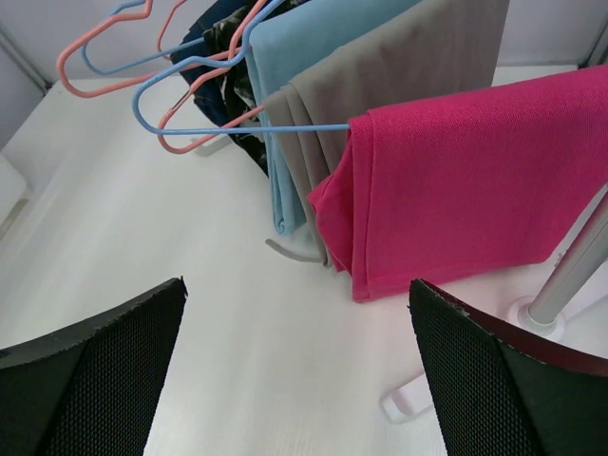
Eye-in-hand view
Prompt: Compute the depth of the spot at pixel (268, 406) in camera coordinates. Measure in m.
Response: About 0.42 m.

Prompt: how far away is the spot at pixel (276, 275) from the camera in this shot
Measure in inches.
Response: Its depth is about 20 in.

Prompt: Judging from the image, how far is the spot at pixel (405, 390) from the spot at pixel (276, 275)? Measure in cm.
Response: Looks like 22 cm.

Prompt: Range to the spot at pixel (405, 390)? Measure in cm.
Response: The camera is 39 cm from the spot at pixel (405, 390).

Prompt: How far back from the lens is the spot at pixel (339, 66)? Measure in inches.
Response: The spot at pixel (339, 66) sits about 12 in away.

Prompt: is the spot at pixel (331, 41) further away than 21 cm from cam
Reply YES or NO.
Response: YES.

